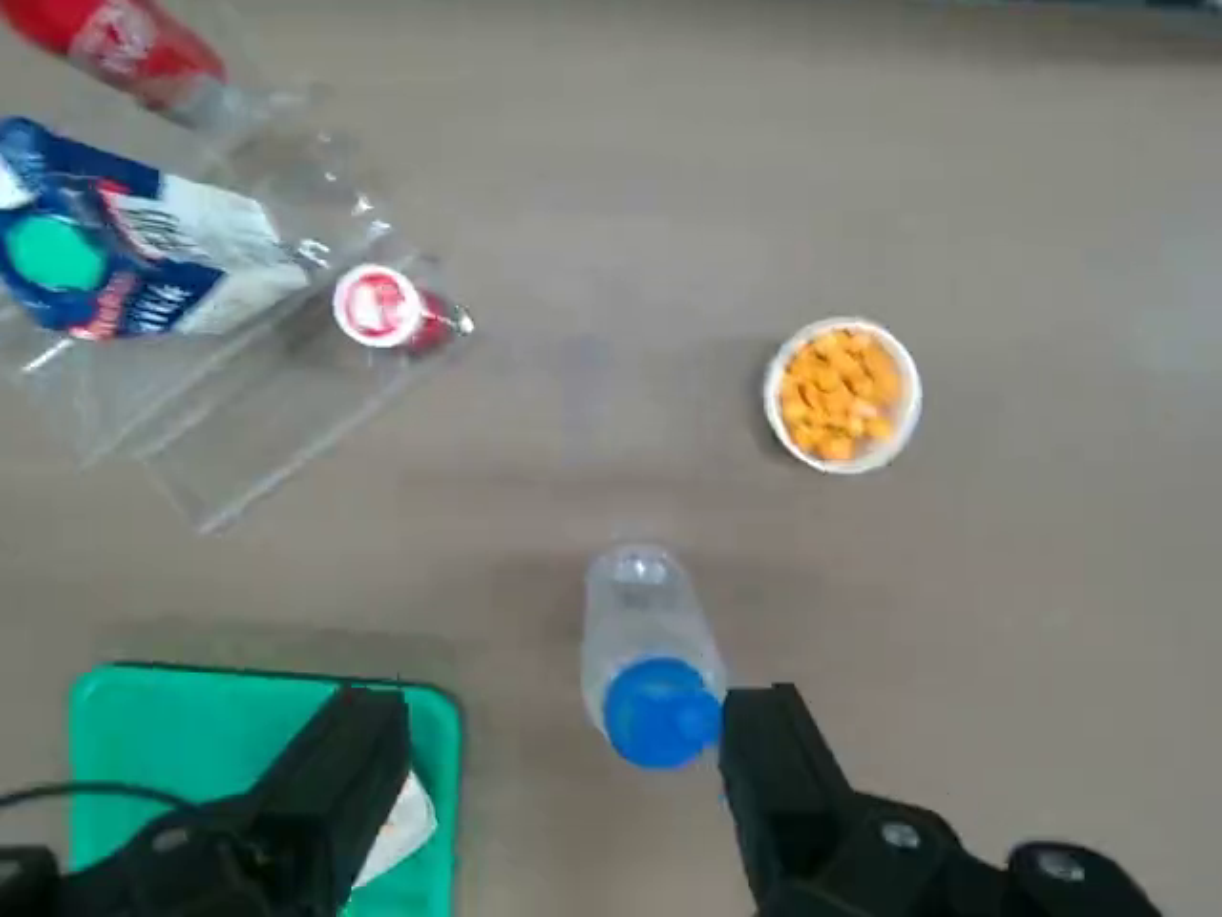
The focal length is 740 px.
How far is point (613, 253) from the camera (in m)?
0.612
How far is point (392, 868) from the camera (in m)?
0.668
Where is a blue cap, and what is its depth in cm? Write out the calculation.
Position in the image: (659, 707)
Opposite edges: (625, 668), (692, 758)
Span in pixels = √((692 - 625)² + (758 - 668)²) = 112 px
True span ≈ 6.2 cm
Depth = focal length · true span / span in pixels = 740 · 6.2 / 112 = 41.0 cm
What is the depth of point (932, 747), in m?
0.682
